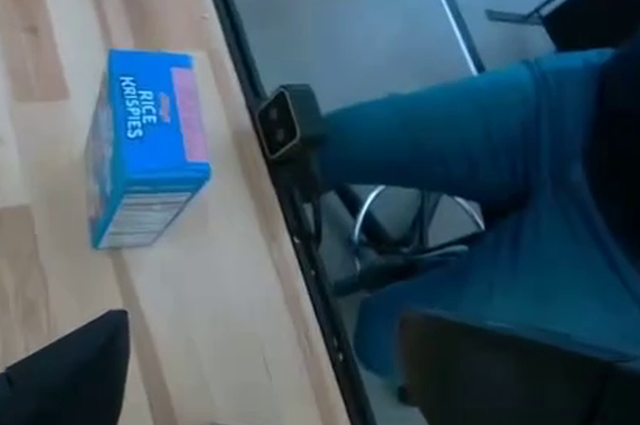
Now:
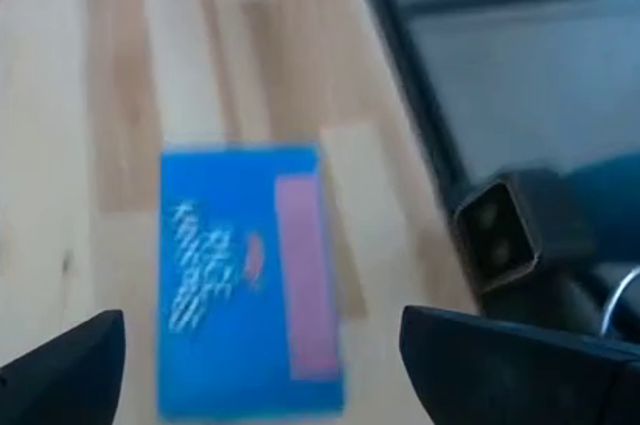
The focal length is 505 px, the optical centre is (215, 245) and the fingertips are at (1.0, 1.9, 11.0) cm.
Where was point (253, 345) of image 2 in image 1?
[169, 147]
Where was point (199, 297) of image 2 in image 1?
[142, 121]
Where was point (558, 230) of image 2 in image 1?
[311, 119]
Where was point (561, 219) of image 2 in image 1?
[313, 113]
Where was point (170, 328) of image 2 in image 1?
[128, 135]
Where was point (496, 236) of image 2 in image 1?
[277, 127]
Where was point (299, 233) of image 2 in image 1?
[186, 99]
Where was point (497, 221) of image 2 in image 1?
[278, 116]
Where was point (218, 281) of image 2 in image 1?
[150, 114]
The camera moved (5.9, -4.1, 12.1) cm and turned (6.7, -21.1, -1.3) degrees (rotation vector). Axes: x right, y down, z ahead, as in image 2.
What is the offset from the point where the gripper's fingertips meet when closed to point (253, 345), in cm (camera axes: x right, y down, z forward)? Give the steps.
Same point in image 1: (169, 147)
Lens distortion: small
Without the rotation = (169, 147) rotated by (-6.7, 21.1, 1.3) degrees = (360, 207)
Shift in y = 207 − 345 = -138 px
Pixels from centre = 207 − 245 = -38 px
Depth = (focal length × move down − pixels from centre × move ahead) / shift = (505 × (-4.1) − (-38) × 12.1) / (-138) = (-2070.5 − (-459.8)) / (-138) = -1610.7 / (-138) = 11.7 cm
Right of the camera = (x − centre x) × depth / focal length = (253 − 215) × 11.7 / 505 = 0.9 cm
Down from the camera = (y − centre y) × depth / focal length = (345 − 245) × 11.7 / 505 = 2.3 cm
Offset = (right, down, depth) − fingertips = (0.9, 2.3, 11.7) − (1.0, 1.9, 11.0) = (-0.1, 0.4, 0.7) cm
Between the fingers? maybe
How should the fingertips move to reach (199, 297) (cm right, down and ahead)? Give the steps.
Same point in image 1: (142, 121)
Lens distortion: small
Without the rotation = (142, 121) rotated by (-6.7, 21.1, 1.3) degrees = (332, 182)
Shift in x = 332 − 199 = 133 px
Pixels from centre = 332 − 215 = 117 px
Depth = (focal length × move right − pixels from centre × move ahead) / shift = (505 × 5.9 − 117 × 12.1) / 133 = (2979.5 − 1415.7) / 133 = 1563.8 / 133 = 11.8 cm
Right of the camera = (x − centre x) × depth / focal length = (199 − 215) × 11.8 / 505 = -0.4 cm
Down from the camera = (y − centre y) × depth / focal length = (297 − 245) × 11.8 / 505 = 1.2 cm
Offset = (right, down, depth) − fingertips = (-0.4, 1.2, 11.8) − (1.0, 1.9, 11.0) = (-1.4, -0.7, 0.8) cm
Between the fingers? maybe
